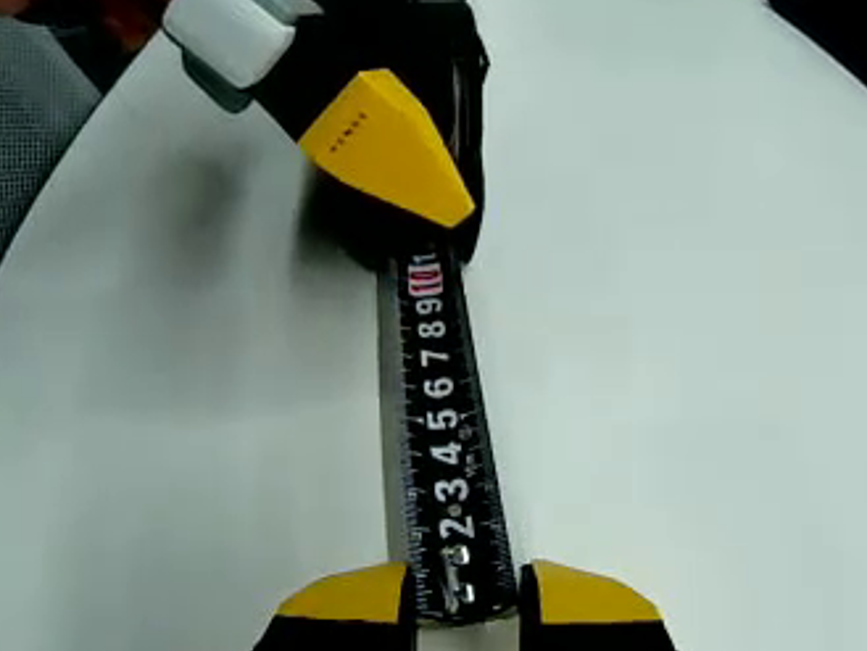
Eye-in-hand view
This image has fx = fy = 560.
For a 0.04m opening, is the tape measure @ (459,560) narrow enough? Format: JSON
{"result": true}
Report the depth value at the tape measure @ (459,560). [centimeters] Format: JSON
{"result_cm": 11.0}
